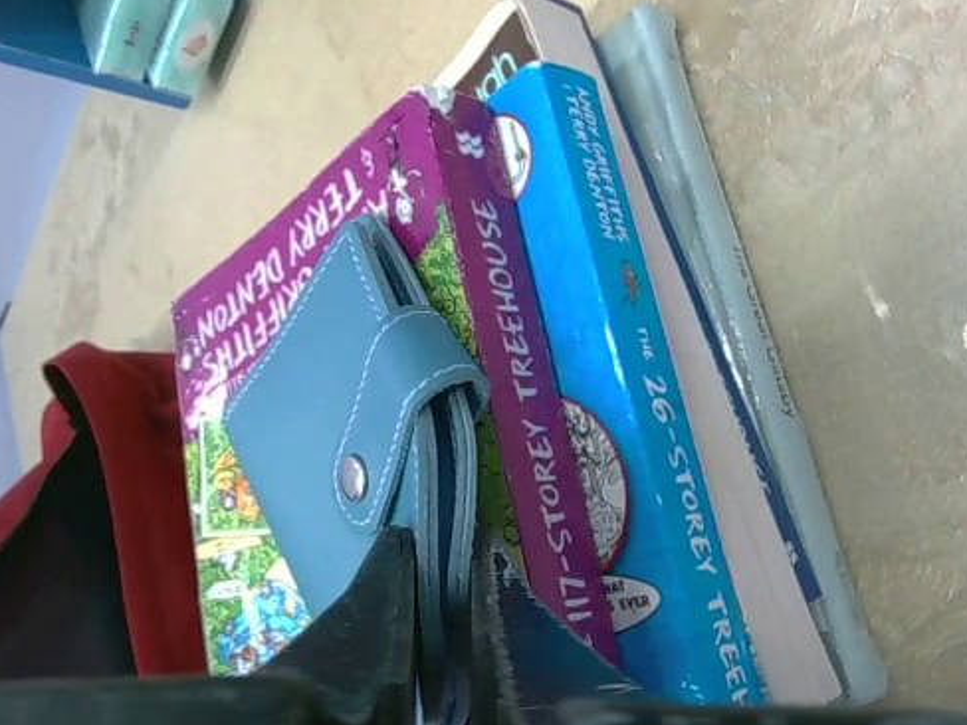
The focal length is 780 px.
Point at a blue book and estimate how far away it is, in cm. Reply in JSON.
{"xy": [684, 642], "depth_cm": 15.7}
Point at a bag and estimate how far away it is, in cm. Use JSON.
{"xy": [68, 583], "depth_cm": 45.2}
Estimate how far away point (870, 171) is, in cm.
20.9
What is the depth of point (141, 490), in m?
0.388
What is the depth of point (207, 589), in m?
0.239
